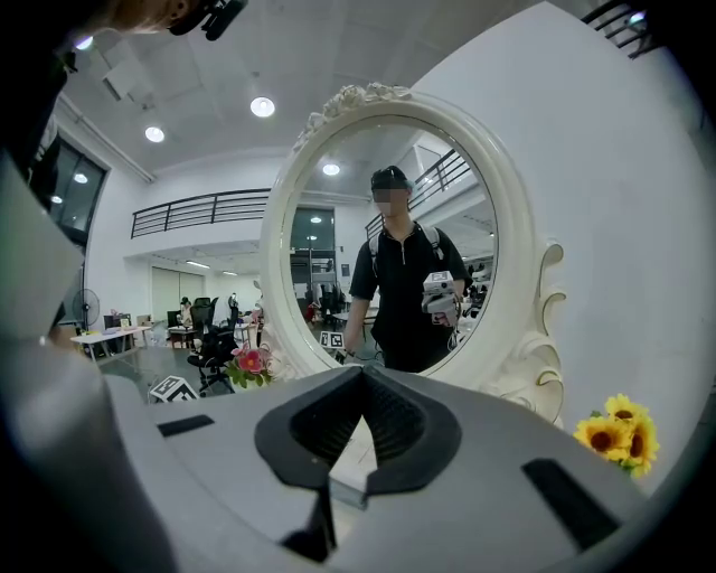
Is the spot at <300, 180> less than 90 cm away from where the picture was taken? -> Yes
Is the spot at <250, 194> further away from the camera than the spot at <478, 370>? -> Yes
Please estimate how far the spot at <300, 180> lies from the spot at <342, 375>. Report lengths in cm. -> 46.8 cm
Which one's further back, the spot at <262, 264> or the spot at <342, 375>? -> The spot at <262, 264>
